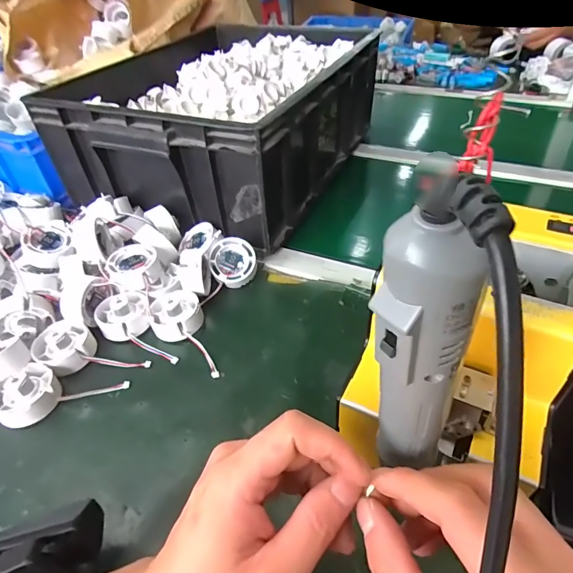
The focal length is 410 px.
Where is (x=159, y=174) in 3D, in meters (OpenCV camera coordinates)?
(-0.168, -0.148, 0.541)

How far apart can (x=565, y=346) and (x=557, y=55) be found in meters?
1.075

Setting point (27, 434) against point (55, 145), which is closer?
point (27, 434)

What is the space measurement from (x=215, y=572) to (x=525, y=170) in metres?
0.717

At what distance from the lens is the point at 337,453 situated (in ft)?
0.621

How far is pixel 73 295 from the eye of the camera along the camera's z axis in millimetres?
431

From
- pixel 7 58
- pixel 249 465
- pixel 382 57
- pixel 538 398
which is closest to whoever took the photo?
pixel 249 465

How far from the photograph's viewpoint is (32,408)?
0.359 meters

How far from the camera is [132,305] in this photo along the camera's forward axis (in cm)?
45.0

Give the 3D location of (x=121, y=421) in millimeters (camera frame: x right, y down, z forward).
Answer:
(-147, 121, 367)

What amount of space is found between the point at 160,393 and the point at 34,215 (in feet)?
1.194

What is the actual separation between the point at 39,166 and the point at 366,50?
1.745ft

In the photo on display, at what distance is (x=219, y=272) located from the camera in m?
0.473

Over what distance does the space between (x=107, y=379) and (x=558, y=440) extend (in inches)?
17.23

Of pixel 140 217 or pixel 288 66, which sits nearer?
pixel 140 217

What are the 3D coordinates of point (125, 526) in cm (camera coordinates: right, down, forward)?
(-11.9, 17.8, 30.4)

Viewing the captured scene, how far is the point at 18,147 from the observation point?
1.864 ft

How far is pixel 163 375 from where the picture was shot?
402 mm

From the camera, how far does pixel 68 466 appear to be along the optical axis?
0.335 m

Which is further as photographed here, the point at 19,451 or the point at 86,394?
the point at 86,394

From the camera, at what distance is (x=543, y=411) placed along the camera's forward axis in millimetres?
260

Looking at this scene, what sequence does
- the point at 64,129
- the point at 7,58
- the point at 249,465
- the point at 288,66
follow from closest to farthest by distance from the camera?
the point at 249,465 → the point at 64,129 → the point at 288,66 → the point at 7,58

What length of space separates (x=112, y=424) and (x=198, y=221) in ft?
0.871
